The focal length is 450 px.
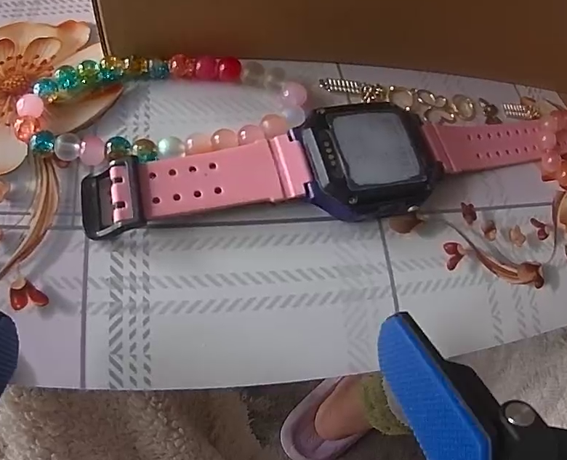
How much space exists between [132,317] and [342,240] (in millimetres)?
73

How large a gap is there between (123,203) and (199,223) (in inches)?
1.02

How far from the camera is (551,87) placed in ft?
0.682

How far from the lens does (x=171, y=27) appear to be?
0.503 ft

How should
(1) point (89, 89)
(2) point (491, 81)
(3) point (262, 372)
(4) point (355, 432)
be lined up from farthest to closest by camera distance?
1. (4) point (355, 432)
2. (2) point (491, 81)
3. (1) point (89, 89)
4. (3) point (262, 372)

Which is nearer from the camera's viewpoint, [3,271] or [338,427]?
[3,271]

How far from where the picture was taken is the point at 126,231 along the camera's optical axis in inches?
5.47

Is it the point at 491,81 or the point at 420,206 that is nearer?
the point at 420,206

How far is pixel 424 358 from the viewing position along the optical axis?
94 mm

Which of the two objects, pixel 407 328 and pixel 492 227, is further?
pixel 492 227

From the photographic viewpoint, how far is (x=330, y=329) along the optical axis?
140mm

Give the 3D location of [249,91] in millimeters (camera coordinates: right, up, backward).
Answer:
(-12, 54, -167)

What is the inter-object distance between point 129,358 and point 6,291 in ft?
0.150

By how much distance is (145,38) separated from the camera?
0.512ft

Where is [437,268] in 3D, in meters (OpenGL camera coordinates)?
(0.056, -0.014, -0.155)

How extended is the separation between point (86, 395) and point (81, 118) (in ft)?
0.340

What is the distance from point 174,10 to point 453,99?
0.128 m

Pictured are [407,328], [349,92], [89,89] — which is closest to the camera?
[407,328]

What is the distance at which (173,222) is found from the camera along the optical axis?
5.66 inches

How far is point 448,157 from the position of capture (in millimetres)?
167

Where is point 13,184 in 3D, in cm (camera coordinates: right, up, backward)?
(-9.4, 1.5, -13.5)

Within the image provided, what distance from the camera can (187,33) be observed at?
0.158 m

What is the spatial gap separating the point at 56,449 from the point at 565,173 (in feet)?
0.805
